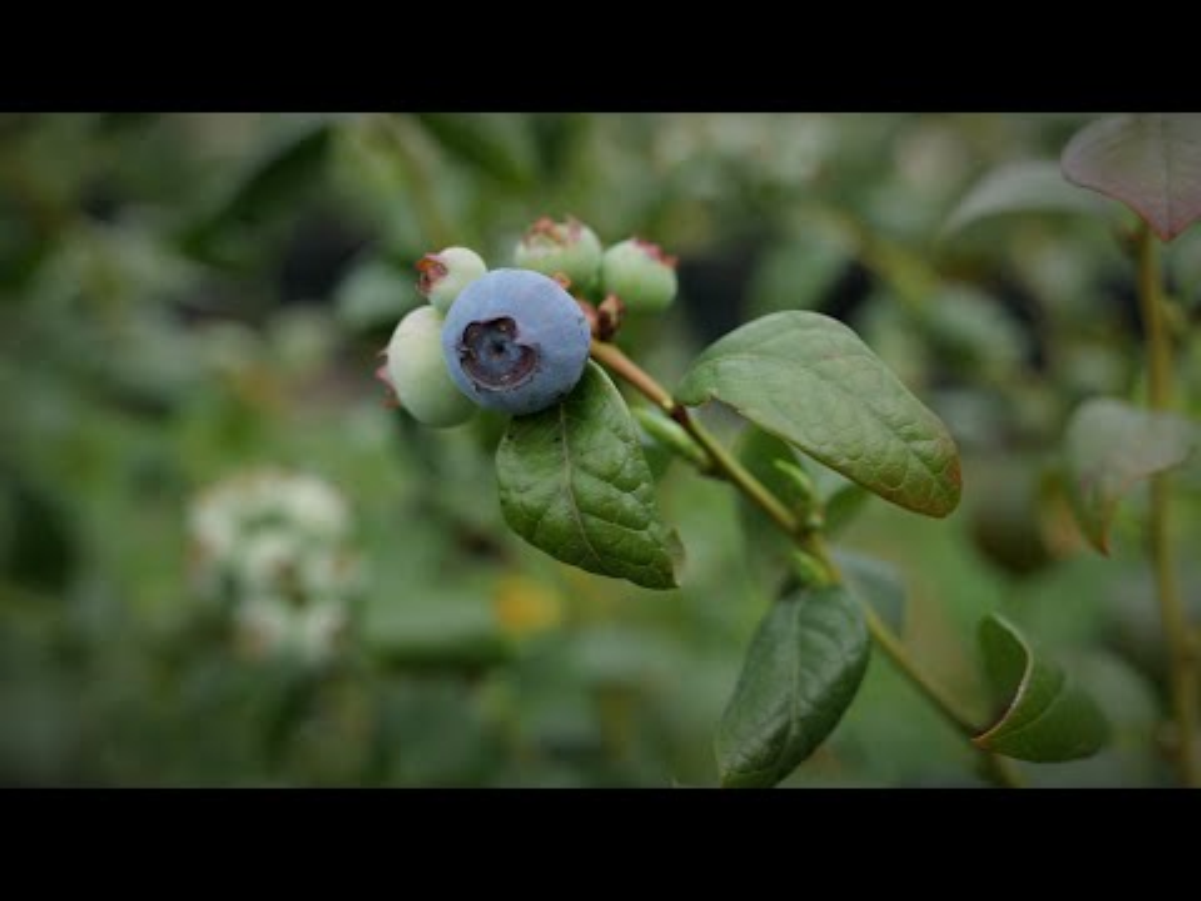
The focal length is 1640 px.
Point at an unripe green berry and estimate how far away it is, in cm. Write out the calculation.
Pixel: (424, 371)
Edges: (406, 316), (444, 426)
Apparent size = √((444 − 406)² + (426 − 316)²) = 116 px
Actual size ≈ 1.3 cm
Depth = focal length × actual size ÷ apparent size = 1640 × 1.3 ÷ 116 = 18.4 cm
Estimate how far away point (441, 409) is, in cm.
18.5
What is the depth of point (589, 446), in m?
0.174
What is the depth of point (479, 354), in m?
0.172
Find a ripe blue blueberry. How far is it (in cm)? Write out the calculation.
Pixel: (516, 341)
Edges: (449, 314), (581, 369)
Apparent size = √((581 − 449)² + (369 − 314)²) = 143 px
Actual size ≈ 1.5 cm
Depth = focal length × actual size ÷ apparent size = 1640 × 1.5 ÷ 143 = 17.2 cm
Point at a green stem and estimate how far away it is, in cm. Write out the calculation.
Pixel: (799, 536)
Edges: (599, 341), (1019, 782)
Apparent size = √((1019 − 599)² + (782 − 341)²) = 609 px
Actual size ≈ 7.1 cm
Depth = focal length × actual size ÷ apparent size = 1640 × 7.1 ÷ 609 = 19.1 cm
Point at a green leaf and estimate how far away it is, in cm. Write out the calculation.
Pixel: (831, 406)
Edges: (721, 339), (959, 481)
Apparent size = √((959 − 721)² + (481 − 339)²) = 277 px
Actual size ≈ 3.0 cm
Depth = focal length × actual size ÷ apparent size = 1640 × 3.0 ÷ 277 = 17.8 cm
